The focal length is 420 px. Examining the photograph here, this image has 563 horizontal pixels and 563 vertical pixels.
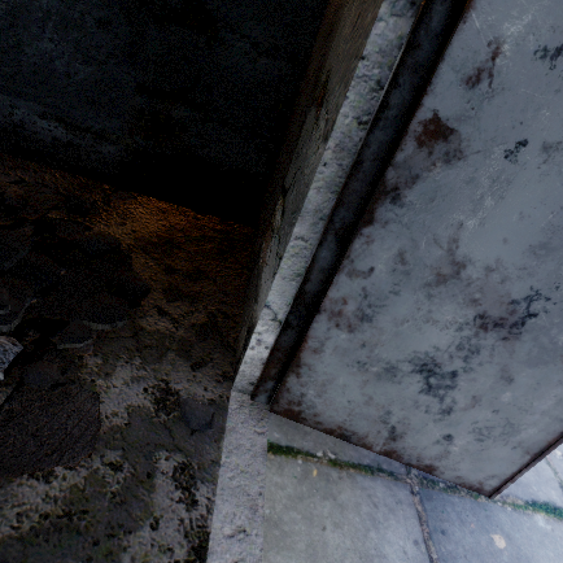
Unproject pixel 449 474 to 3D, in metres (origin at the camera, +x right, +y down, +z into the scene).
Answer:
(0.81, 0.94, 2.01)

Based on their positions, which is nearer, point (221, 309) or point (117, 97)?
point (221, 309)

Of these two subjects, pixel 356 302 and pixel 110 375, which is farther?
pixel 110 375

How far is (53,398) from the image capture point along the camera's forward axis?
168cm

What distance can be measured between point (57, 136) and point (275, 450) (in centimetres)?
280

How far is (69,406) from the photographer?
5.49 feet

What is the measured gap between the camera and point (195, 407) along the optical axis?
6.07 feet

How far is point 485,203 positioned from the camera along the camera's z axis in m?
1.36

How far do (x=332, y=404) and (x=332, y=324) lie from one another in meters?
0.45

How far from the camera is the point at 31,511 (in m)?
1.33

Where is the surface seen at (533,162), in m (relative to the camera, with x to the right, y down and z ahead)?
(0.74, -0.35, 1.28)

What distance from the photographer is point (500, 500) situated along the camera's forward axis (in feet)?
7.15

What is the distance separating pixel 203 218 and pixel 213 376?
168cm

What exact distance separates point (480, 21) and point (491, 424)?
1.51 metres

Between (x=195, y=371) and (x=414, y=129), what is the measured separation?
146 cm

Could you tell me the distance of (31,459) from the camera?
4.78 feet

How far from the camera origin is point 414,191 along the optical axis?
4.52 ft

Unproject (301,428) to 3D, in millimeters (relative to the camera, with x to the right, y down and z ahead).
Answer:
(99, 766, 2122)

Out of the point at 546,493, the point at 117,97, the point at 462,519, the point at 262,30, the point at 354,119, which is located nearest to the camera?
the point at 354,119

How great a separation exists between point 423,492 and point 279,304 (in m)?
1.23

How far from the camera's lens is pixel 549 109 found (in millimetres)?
1207

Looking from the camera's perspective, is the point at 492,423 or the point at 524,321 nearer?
the point at 524,321

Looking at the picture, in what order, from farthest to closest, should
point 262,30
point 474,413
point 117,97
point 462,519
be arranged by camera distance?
point 117,97 > point 262,30 > point 462,519 > point 474,413
